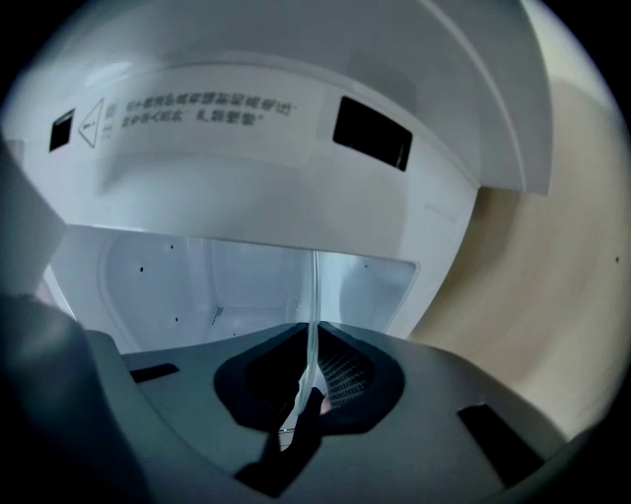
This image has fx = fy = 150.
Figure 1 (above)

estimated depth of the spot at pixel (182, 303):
19.7 cm
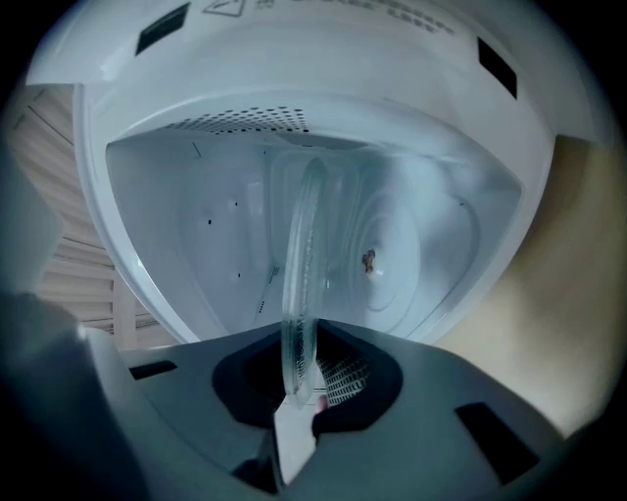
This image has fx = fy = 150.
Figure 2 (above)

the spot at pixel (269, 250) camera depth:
34.0 cm
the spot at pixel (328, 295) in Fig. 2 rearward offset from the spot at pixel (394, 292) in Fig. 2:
18.7 cm
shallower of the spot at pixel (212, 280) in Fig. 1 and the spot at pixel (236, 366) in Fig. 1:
the spot at pixel (236, 366) in Fig. 1
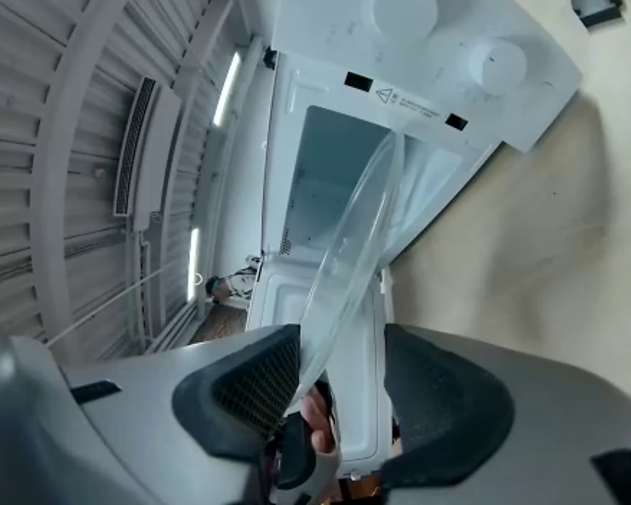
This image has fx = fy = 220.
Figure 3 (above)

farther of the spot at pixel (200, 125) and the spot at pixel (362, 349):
the spot at pixel (200, 125)
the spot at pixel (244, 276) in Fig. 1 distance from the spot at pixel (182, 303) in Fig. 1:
12.2 cm
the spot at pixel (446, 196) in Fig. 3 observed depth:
24.5 cm
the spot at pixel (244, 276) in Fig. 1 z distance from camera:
27.7 cm
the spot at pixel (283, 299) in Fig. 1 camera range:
30.1 cm
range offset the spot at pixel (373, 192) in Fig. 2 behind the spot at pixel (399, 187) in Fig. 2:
6.2 cm
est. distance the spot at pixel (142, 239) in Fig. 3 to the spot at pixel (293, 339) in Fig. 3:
324.0 cm
